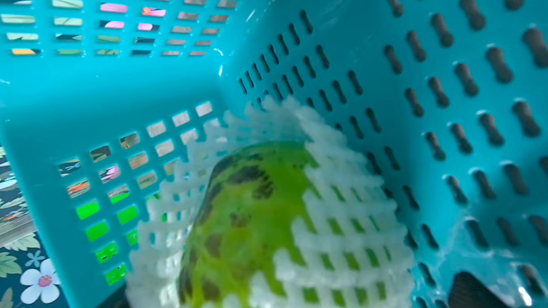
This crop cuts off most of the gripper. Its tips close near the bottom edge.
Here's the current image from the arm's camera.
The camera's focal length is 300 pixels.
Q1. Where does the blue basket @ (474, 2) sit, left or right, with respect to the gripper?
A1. right

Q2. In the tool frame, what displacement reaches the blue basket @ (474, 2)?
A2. Right: 4.8 cm, up: 7.8 cm, forward: 2.2 cm

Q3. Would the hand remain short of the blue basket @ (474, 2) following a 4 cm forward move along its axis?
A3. No

